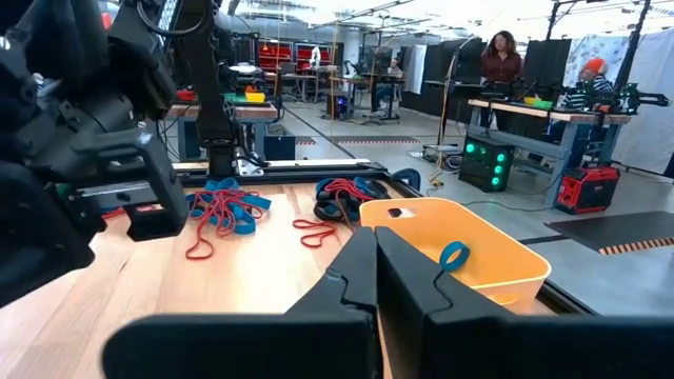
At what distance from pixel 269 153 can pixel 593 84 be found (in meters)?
2.93

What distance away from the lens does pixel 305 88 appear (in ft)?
17.10

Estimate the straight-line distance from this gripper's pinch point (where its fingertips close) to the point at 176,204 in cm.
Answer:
11.0

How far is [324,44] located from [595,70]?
328.1cm

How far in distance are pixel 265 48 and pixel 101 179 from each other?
16.650 ft

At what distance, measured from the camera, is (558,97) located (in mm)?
3188

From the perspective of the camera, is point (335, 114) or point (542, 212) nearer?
point (542, 212)

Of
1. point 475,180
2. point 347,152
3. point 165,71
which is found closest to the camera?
point 165,71

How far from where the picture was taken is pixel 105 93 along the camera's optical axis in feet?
0.78

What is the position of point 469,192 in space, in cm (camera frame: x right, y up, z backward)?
(129.9, -3.8, -333.4)

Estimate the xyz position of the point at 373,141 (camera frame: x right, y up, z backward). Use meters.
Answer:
(0.523, 0.650, -4.790)

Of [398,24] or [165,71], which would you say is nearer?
[165,71]

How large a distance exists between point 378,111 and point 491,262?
18.095ft

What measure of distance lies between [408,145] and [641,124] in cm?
274.4

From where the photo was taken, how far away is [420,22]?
4.93 m

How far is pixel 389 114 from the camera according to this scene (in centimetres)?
552.9

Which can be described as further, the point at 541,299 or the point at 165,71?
the point at 541,299

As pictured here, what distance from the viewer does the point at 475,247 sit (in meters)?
0.43

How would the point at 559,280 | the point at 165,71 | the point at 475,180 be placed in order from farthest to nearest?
the point at 475,180 > the point at 559,280 > the point at 165,71

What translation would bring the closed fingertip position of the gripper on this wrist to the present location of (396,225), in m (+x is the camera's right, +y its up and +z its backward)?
(0.074, -0.034, -0.370)

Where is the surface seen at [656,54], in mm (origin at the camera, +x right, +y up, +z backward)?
(3467, 1446, -3681)

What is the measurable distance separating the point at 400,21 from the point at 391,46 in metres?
0.36

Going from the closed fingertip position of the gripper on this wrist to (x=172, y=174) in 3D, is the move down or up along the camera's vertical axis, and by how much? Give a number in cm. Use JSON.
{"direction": "up", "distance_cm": 2.5}

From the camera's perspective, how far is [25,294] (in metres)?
0.15

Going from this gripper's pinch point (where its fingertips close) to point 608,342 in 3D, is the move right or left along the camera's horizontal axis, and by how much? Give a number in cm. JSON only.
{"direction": "right", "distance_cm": 1.7}

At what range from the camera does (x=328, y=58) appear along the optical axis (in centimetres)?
504.7

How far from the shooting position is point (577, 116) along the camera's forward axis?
8.897 feet
